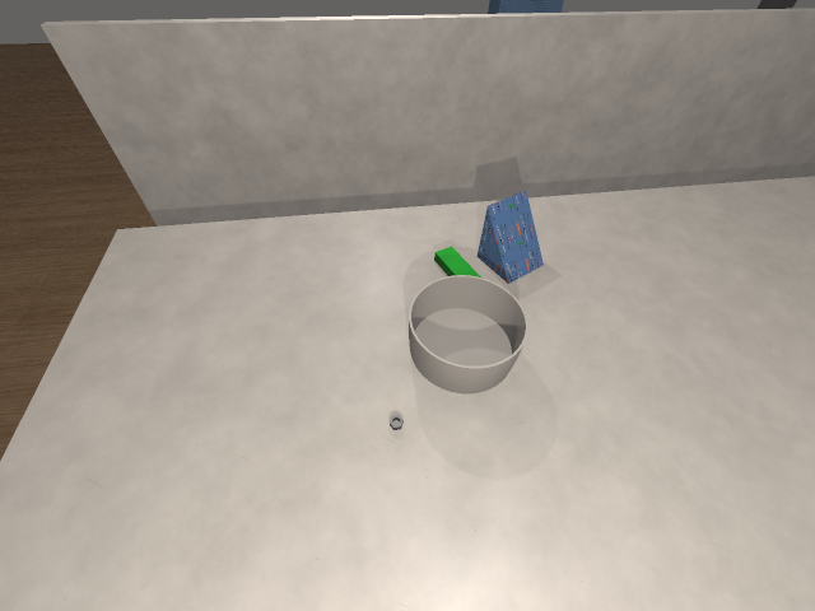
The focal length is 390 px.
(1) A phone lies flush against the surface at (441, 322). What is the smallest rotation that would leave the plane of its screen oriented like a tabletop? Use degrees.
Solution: About 0°
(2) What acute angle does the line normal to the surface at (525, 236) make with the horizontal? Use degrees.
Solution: About 37°
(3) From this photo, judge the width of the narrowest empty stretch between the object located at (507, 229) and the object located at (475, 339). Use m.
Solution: About 0.084 m
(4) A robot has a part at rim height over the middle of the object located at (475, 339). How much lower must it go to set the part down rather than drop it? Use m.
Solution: About 0.070 m
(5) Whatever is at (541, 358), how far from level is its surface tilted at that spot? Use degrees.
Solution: About 0°
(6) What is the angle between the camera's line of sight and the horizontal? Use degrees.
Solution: About 50°
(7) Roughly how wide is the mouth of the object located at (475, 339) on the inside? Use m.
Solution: About 0.156 m
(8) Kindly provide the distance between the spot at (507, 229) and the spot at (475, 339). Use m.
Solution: About 0.202 m
